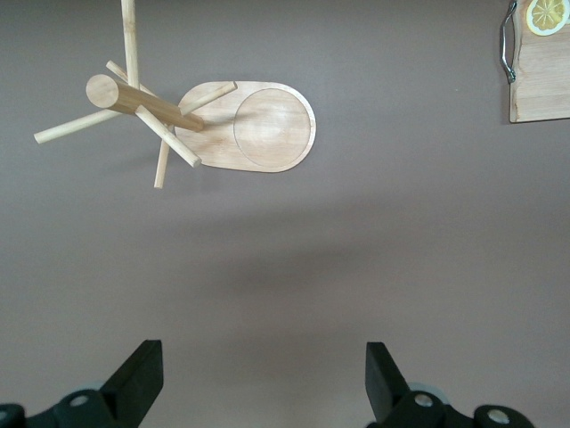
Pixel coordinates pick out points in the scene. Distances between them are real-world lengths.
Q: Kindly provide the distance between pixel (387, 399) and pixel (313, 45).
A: 51.9 centimetres
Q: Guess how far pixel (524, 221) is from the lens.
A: 57.7 centimetres
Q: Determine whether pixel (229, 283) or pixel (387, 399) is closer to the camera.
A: pixel (387, 399)
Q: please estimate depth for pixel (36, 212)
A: 56.1 centimetres
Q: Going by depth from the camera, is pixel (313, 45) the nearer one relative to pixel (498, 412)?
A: no
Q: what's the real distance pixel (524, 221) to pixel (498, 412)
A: 59.1 centimetres
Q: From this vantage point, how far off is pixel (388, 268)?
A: 58.8 centimetres
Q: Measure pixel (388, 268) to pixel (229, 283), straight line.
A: 27.3 centimetres
